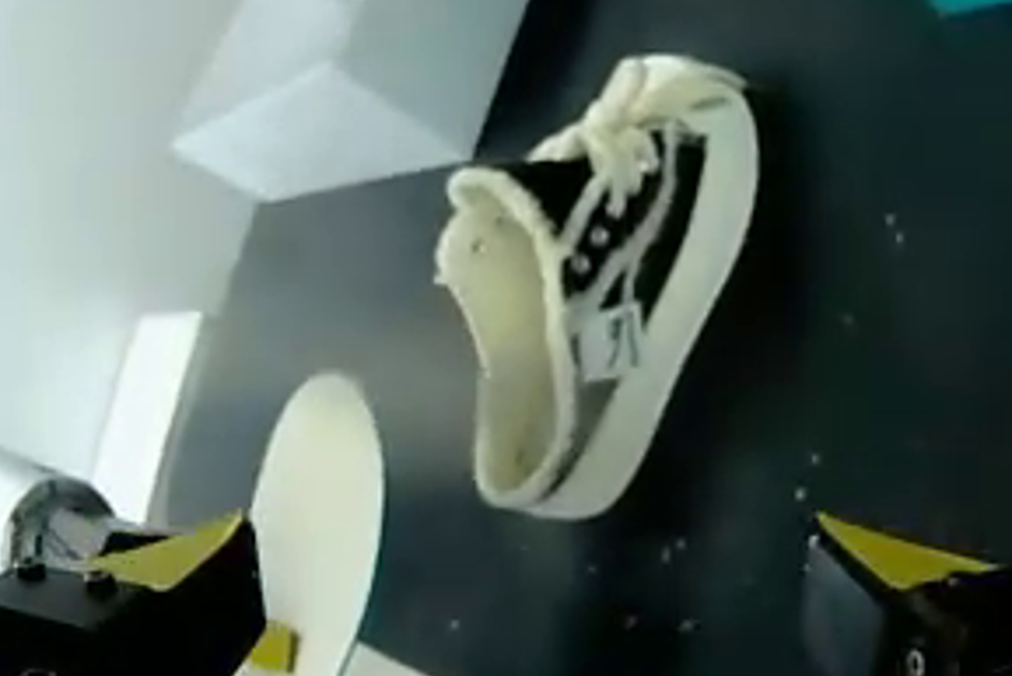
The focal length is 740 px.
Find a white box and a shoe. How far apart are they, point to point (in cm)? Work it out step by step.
White box: at (365, 47), depth: about 50.8 cm
Shoe: at (590, 250), depth: about 33.1 cm
Offset across the image: about 21.2 cm
Depth offset = 50.8 - 33.1 = 17.7 cm
Distance = sqrt(offset across the image^2 + depth offset^2) = sqrt(21.2^2 + 17.7^2) = 27.6 cm
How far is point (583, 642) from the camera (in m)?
0.339
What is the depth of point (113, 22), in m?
1.444
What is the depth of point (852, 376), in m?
0.306
